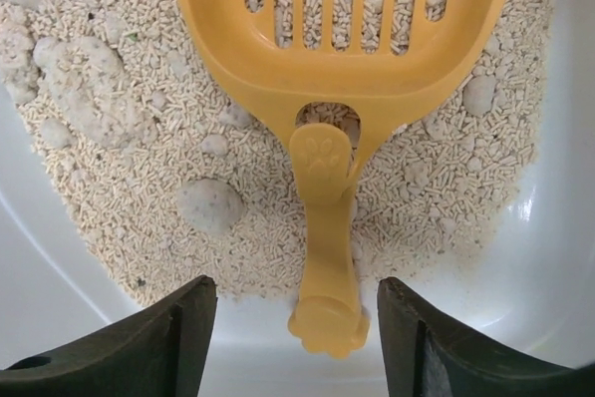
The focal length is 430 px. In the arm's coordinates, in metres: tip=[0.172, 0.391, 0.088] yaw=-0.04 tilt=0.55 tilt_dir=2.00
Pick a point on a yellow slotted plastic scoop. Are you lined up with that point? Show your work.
Yellow slotted plastic scoop: pixel (276, 79)
Spot straight below the gripper: (322, 240)
Gap right in the image ≈ -0.014 m
Gap up in the image ≈ 0.067 m
Image right, in the arm's axes = (cos(yaw), sin(yaw)) = (cos(-0.04), sin(-0.04)) = (0.999, -0.040)
Image up, in the arm's axes = (-sin(yaw), cos(yaw)) = (0.040, 0.999)
Move = gap right × image right + gap up × image up = -0.014 × (0.999, -0.040) + 0.067 × (0.040, 0.999) = (-0.011, 0.067) m
Target = tip + move = (0.172, 0.391) + (-0.011, 0.067) = (0.161, 0.458) m
Distance to move = √((-0.011)² + 0.067²) = 0.068 m
Lined up (within 0.02 m)? 0.068 ≥ 0.02, so no
